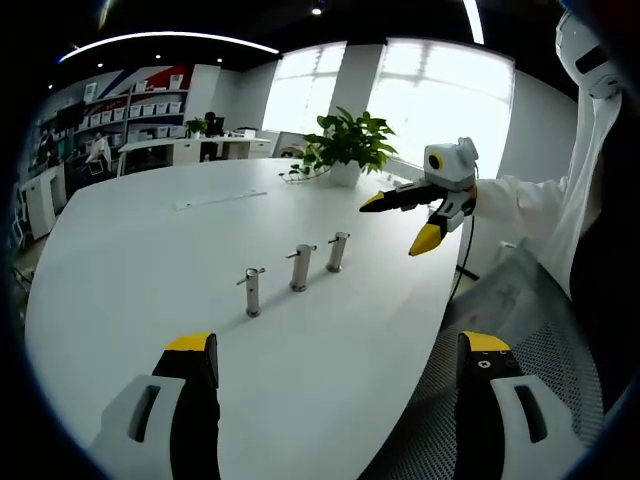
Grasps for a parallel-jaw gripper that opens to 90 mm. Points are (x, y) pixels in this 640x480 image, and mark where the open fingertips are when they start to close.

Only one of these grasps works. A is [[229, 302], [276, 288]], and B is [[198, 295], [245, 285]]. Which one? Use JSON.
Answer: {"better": "A", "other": "finger_hits_object"}

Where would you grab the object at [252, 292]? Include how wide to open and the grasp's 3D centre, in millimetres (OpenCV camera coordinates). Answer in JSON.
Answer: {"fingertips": [[233, 301], [269, 285]], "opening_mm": 51, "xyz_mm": [-91, 55, 220]}

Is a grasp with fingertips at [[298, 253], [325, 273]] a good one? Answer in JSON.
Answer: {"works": true}

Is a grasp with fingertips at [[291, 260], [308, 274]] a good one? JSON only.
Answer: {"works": true}

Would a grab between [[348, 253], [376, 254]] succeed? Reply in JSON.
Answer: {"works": false, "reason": "finger_hits_object"}

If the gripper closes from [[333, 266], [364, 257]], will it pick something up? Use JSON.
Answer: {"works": false, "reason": "misses"}

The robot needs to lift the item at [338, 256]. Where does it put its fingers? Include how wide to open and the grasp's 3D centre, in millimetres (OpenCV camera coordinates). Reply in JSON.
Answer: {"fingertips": [[317, 249], [353, 252]], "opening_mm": 62, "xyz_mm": [4, 12, 341]}

